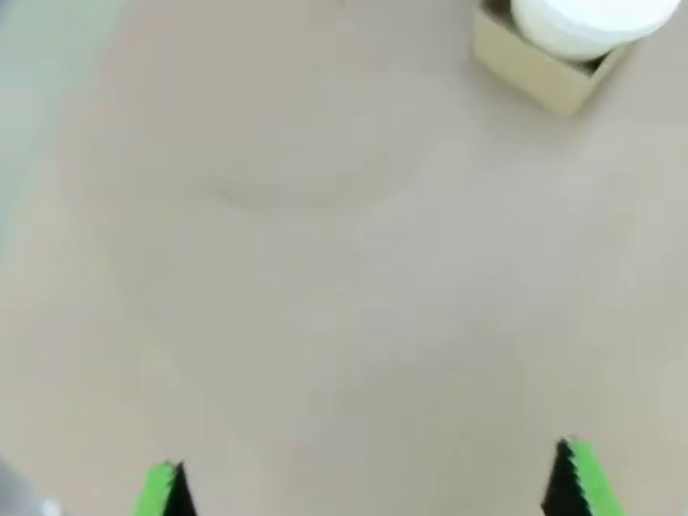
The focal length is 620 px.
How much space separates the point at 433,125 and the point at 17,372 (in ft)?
1.380

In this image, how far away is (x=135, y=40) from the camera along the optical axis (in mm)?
484

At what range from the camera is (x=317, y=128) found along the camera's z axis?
453mm

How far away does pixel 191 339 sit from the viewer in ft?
1.549

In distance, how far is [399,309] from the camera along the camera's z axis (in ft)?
1.444

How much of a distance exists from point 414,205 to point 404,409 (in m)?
0.148

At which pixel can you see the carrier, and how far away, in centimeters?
(540, 60), 35.5 centimeters

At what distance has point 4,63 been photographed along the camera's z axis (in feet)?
5.033

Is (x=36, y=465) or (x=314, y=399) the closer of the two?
(x=314, y=399)

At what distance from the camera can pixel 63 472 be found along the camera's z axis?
0.499 metres

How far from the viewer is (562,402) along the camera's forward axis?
415mm

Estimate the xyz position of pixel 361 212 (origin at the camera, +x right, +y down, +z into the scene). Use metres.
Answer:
(0.013, -0.033, 0.446)

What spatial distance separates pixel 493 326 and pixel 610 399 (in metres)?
0.103

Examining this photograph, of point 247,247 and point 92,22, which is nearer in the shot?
point 247,247

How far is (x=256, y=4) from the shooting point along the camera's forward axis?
1.521 ft

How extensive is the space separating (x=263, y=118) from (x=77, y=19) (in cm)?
133.2

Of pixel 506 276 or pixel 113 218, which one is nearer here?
pixel 506 276

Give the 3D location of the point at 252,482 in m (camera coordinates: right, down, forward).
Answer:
(-0.072, 0.176, 0.461)
